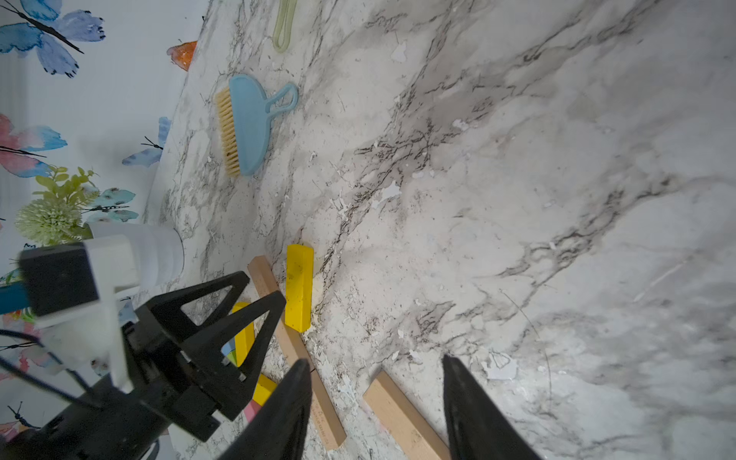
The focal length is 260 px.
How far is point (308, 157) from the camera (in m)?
0.28
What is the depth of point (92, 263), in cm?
14.5
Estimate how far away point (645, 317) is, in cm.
14.5
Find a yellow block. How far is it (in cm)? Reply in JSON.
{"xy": [300, 254], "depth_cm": 28.3}
